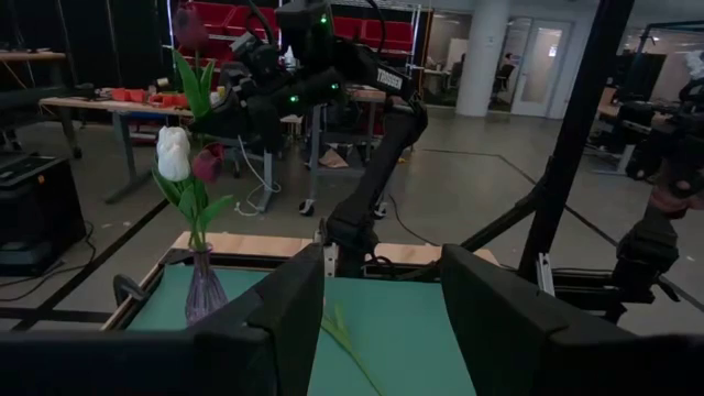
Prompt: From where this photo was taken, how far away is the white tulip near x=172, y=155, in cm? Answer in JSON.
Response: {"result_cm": 41.9}

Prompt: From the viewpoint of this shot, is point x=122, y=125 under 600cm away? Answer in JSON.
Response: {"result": true}

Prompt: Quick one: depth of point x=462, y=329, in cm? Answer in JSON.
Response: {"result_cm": 9.0}

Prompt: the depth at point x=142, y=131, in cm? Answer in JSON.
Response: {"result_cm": 442.3}

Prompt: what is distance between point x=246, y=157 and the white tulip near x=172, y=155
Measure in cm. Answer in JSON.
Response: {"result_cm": 316.5}

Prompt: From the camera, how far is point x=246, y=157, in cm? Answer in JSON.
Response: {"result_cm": 345.2}

